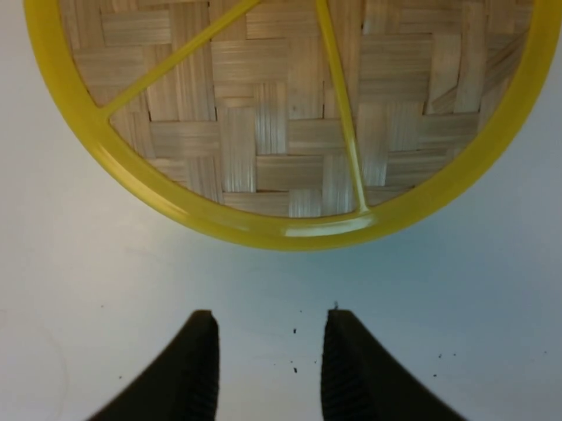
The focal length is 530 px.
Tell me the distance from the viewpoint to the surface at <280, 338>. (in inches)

10 inches

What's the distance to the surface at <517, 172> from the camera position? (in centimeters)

25 centimeters

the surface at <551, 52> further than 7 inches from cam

yes

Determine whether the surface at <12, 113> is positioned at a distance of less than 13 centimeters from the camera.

no

